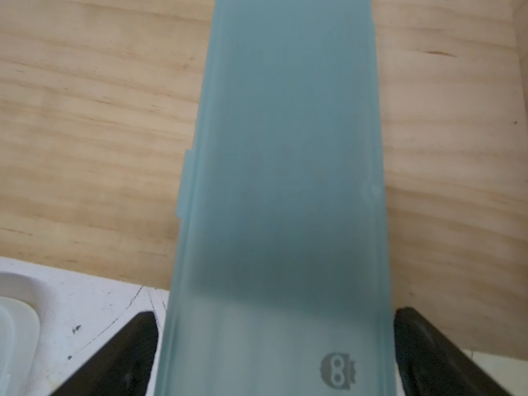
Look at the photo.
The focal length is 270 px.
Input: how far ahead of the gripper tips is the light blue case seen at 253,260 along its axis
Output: 7 mm
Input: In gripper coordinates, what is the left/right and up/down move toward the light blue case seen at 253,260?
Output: 7 mm to the left / 21 mm up
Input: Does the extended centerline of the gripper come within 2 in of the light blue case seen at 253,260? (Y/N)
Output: Y
